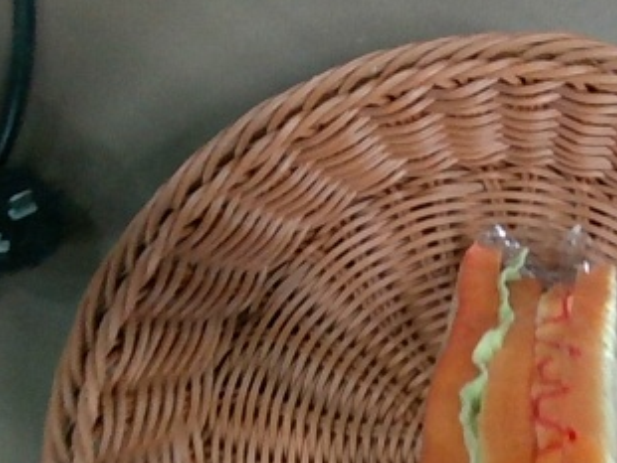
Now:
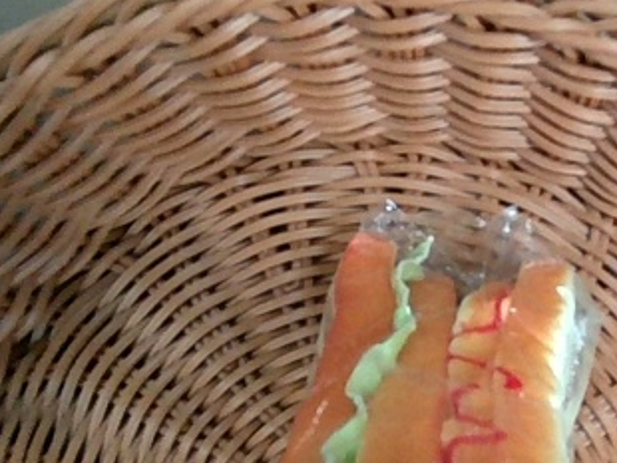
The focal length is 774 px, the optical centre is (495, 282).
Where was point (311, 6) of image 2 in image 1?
[470, 79]
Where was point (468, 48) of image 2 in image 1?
[575, 103]
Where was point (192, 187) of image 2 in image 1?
[363, 201]
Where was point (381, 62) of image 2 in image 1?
[511, 112]
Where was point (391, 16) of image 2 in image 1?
[523, 84]
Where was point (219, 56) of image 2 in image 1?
[403, 112]
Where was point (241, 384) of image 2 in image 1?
[404, 343]
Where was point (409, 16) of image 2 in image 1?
[536, 83]
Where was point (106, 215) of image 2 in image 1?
[307, 221]
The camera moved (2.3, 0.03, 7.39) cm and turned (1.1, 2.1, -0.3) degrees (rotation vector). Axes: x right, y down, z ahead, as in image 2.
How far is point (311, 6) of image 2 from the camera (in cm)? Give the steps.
Match in image 1: (470, 79)
Lens distortion: small
Without the rotation = (470, 79) rotated by (-1.1, -2.1, 0.3) degrees = (443, 94)
Parallax in x = 443 - 311 = 132 px
Pixels from centre = 443 - 495 = -52 px
Depth = (focal length · move right - pixels from centre · move ahead) / parallax = (774 · 2.3 - (-52) · 7.39) / 132 = (1780.2 - (-384.28)) / 132 = 2164.48 / 132 = 16.4 cm
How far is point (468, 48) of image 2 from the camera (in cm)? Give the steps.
Match in image 1: (575, 103)
Lens distortion: small
Without the rotation = (575, 103) rotated by (-1.1, -2.1, 0.3) degrees = (547, 119)
Parallax in x = 547 - 468 = 79 px
Pixels from centre = 547 - 495 = 52 px
Depth = (focal length · move right - pixels from centre · move ahead) / parallax = (774 · 2.3 - 52 · 7.39) / 79 = (1780.2 - 384.28) / 79 = 1395.92 / 79 = 17.7 cm
